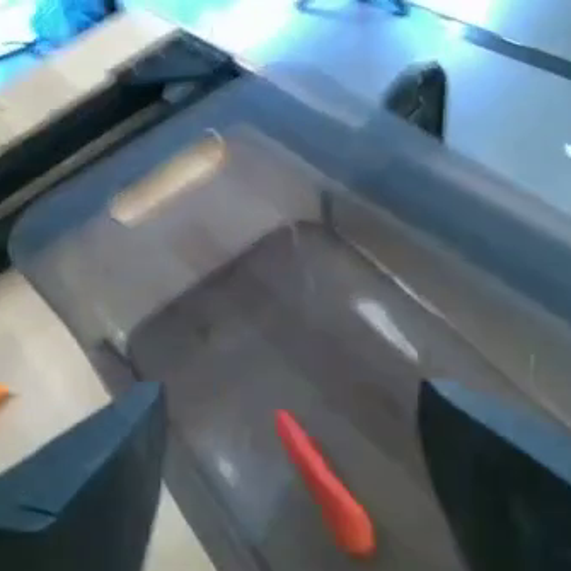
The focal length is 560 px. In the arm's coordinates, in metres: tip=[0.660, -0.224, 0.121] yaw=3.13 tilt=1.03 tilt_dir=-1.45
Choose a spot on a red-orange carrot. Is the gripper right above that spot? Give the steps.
Red-orange carrot: pixel (321, 486)
Going straight down, the gripper lands at: (347, 549)
Error right in the image ≈ -0.008 m
Error up in the image ≈ 0.023 m
Image right, in the arm's axes = (cos(yaw), sin(yaw)) = (cos(3.13), sin(3.13)) = (-1.000, 0.012)
Image up, in the arm's axes = (-sin(yaw), cos(yaw)) = (-0.012, -1.000)
Move = error right × image right + error up × image up = -0.008 × (-1.000, 0.012) + 0.023 × (-0.012, -1.000) = (0.008, -0.023) m
Target = tip + move = (0.660, -0.224) + (0.008, -0.023) = (0.668, -0.247) m
Distance to move = √(0.008² + (-0.023)²) = 0.024 m
Lined up (within 0.02 m)? 0.024 ≥ 0.02, so no
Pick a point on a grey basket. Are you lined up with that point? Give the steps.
Grey basket: pixel (224, 341)
Going straight down, the gripper lands at: (347, 549)
Error right in the image ≈ -0.048 m
Error up in the image ≈ 0.094 m
Image right, in the arm's axes = (cos(yaw), sin(yaw)) = (cos(3.13), sin(3.13)) = (-1.000, 0.012)
Image up, in the arm's axes = (-sin(yaw), cos(yaw)) = (-0.012, -1.000)
Move = error right × image right + error up × image up = -0.048 × (-1.000, 0.012) + 0.094 × (-0.012, -1.000) = (0.047, -0.095) m
Target = tip + move = (0.660, -0.224) + (0.047, -0.095) = (0.707, -0.319) m
Distance to move = √(0.047² + (-0.095)²) = 0.106 m
Lined up (within 0.02 m)? 0.106 ≥ 0.02, so no
